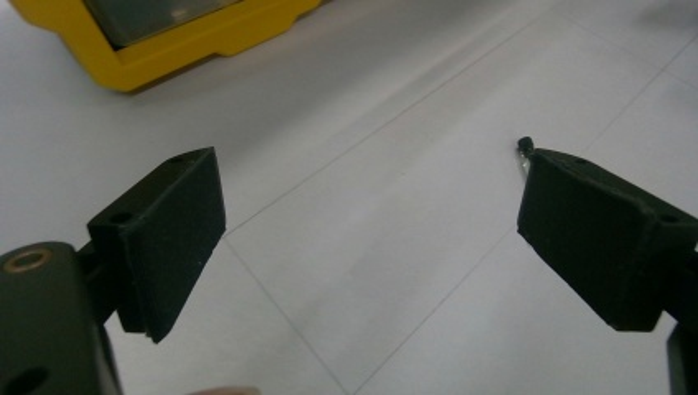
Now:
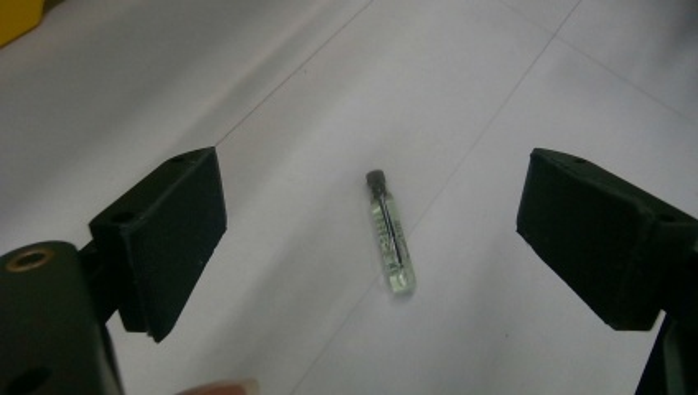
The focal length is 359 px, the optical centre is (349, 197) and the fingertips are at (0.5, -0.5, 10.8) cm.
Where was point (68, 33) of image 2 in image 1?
[306, 35]
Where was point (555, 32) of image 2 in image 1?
[663, 67]
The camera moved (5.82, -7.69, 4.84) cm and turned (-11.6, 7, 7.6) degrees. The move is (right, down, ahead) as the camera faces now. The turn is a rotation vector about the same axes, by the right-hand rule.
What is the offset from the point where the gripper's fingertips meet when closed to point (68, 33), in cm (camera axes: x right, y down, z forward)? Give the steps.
Same point in image 1: (306, 35)
Lens distortion: small
With the camera's turn undone = (306, 35) rotated by (11.6, -7, -7.6) degrees = (222, -57)
Disparity in x = 222 − 68 = 154 px
Pixels from centre = 222 − 349 = -127 px
Depth = (focal length × move right − pixels from centre × move ahead) / disparity = (359 × 5.82 − (-127) × 4.84) / 154 = (2089.38 − (-614.68)) / 154 = 2704.06 / 154 = 17.6 cm
Right of the camera ≈ -14.0 cm
Down from the camera ≈ -8.1 cm
From the fingertips = (right, down, depth) − fingertips = (-14.0, -8.1, 17.6) − (0.5, -0.5, 10.8) = (-14.5, -7.6, 6.8) cm
If I closed now, would that point be between the fingertips? no
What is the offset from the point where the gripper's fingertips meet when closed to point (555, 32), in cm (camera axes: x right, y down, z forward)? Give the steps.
Same point in image 1: (663, 67)
Lens distortion: small
With the camera's turn undone = (663, 67) rotated by (11.6, -7, -7.6) degrees = (597, -45)
Disparity in y = -45 − 32 = -77 px
Pixels from centre = -45 − 197 = -242 px
Depth = (focal length × move down − pixels from centre × move ahead) / disparity = (359 × (-7.69) − (-242) × 4.84) / (-77) = (-2760.71 − (-1171.28)) / (-77) = -1589.43 / (-77) = 20.6 cm
Right of the camera ≈ 12.0 cm
Down from the camera ≈ -9.6 cm
From the fingertips = (right, down, depth) − fingertips = (12.0, -9.6, 20.6) − (0.5, -0.5, 10.8) = (11.5, -9.1, 9.8) cm
If I closed now, would that point be between the fingertips? no
